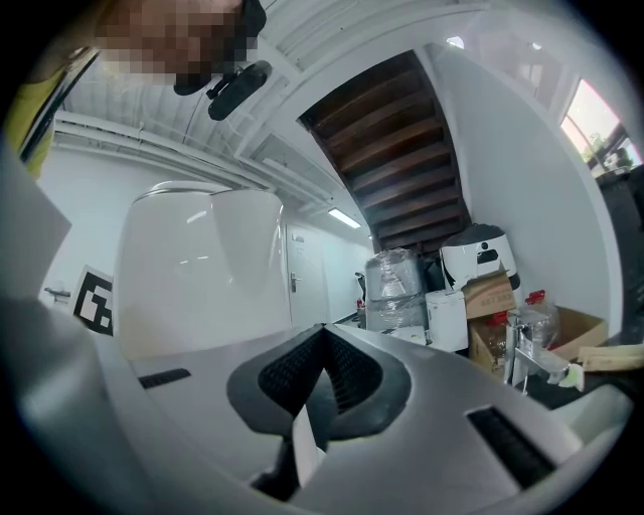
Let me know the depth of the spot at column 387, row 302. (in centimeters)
127.2 centimeters from the camera.
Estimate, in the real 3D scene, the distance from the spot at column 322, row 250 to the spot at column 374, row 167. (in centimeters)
Looks like 218.2 centimeters.
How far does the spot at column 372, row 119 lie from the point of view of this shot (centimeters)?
Depth: 115.7 centimeters.
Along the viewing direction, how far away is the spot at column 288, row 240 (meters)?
I'd say 2.688 meters.
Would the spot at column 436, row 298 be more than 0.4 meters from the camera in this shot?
yes
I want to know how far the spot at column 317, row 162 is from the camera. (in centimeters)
Around 179.5 centimeters.
